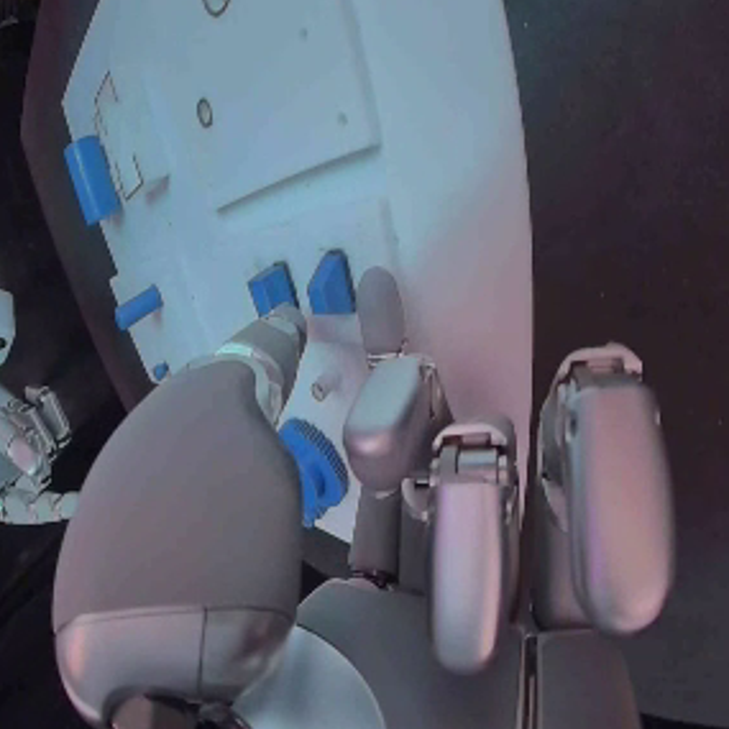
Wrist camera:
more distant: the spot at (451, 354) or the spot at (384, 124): the spot at (451, 354)
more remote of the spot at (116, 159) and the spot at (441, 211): the spot at (116, 159)
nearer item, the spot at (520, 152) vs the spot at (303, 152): the spot at (520, 152)
